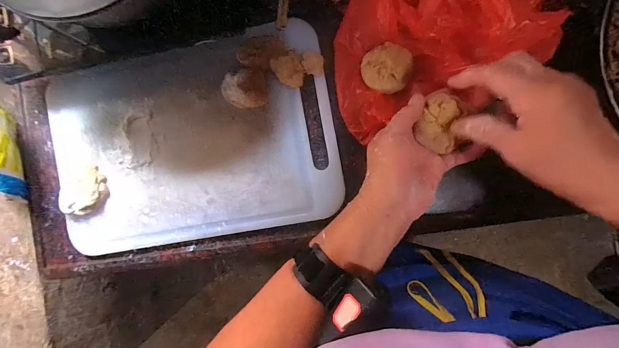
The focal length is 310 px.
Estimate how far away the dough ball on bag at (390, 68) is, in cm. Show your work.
Edge pixels: (360, 68), (413, 68)
Actual span: about 6.8 cm
Span in pixels = 413 - 360 = 53 px
Distance from the camera = focal length * actual span / span in pixels = 310 * 6.8 / 53 = 39.8 cm
